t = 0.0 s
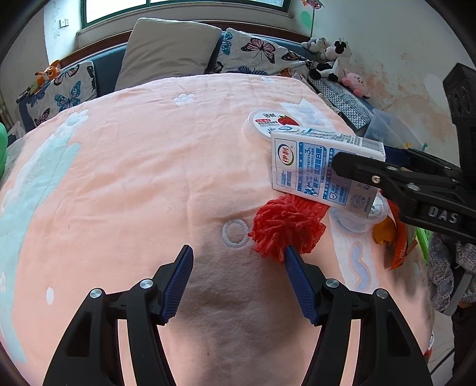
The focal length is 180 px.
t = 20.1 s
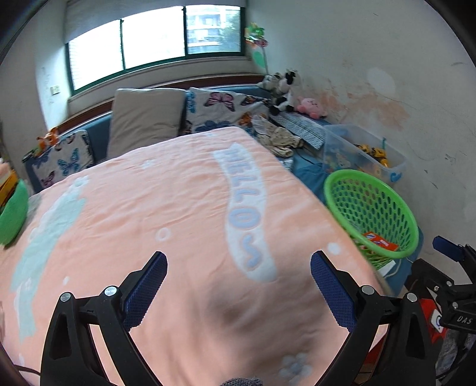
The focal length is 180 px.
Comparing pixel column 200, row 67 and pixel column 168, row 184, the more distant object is pixel column 200, row 67.
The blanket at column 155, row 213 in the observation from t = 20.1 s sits 32.1 cm from the camera.
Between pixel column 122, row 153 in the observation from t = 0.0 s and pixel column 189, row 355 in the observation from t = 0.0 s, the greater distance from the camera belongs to pixel column 122, row 153 in the observation from t = 0.0 s.
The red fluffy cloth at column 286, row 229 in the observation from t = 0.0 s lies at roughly 12.6 cm from the camera.
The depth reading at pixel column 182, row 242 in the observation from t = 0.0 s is 15.6 cm.
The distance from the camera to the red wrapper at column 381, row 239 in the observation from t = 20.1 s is 33.8 cm.
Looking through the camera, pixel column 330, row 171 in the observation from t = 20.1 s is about 89.3 cm away.
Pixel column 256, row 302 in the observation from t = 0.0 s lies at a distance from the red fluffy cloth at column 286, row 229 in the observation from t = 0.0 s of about 6.8 cm.
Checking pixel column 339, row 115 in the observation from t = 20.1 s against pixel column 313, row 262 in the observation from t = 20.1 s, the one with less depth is pixel column 313, row 262 in the observation from t = 20.1 s.
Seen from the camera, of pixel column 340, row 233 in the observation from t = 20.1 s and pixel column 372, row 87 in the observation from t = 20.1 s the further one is pixel column 372, row 87 in the observation from t = 20.1 s.
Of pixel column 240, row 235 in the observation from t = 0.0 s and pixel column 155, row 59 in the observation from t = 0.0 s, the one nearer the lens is pixel column 240, row 235 in the observation from t = 0.0 s.
